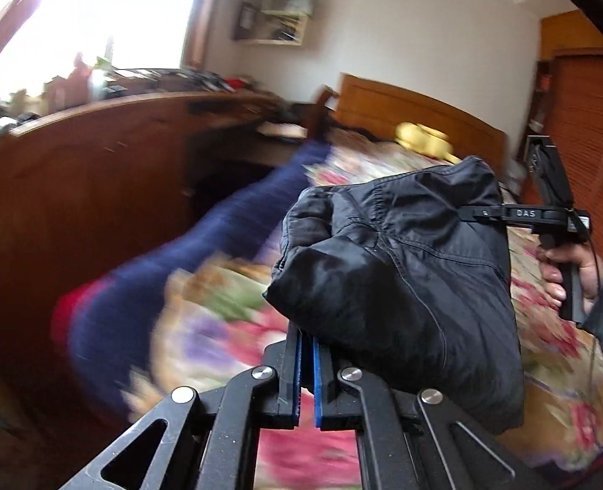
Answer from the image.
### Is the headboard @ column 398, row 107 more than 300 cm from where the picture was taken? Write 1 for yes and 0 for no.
0

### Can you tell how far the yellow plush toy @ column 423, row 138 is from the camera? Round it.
About 140 cm from the camera.

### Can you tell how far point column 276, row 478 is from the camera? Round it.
Roughly 15 cm.

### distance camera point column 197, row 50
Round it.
Its depth is about 113 cm.

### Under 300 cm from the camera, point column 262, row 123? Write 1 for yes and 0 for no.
1

